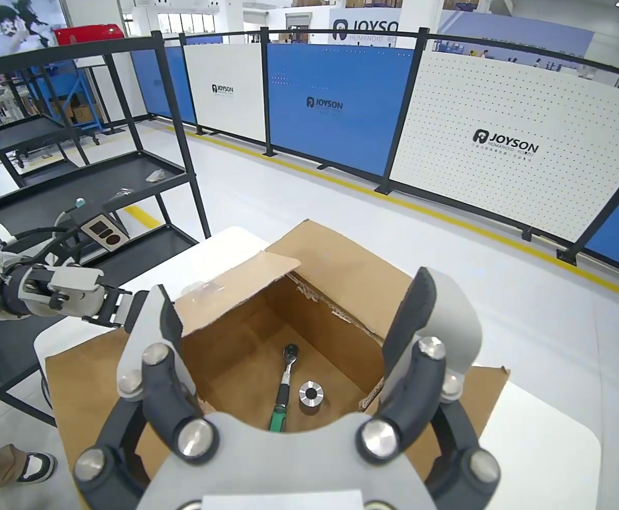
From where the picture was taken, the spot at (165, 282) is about 24.5 inches away.
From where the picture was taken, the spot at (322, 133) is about 95.8 inches away.
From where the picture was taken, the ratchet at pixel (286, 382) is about 16.9 inches away.
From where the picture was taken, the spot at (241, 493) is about 1.9 inches away.
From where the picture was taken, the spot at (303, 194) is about 87.7 inches away.
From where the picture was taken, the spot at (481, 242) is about 72.1 inches away.
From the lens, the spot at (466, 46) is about 62.2 inches away.
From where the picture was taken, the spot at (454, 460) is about 2.5 inches away.
